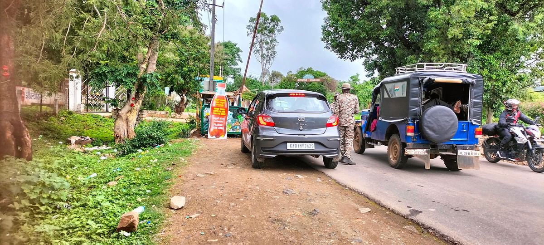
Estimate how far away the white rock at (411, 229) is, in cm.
376.8
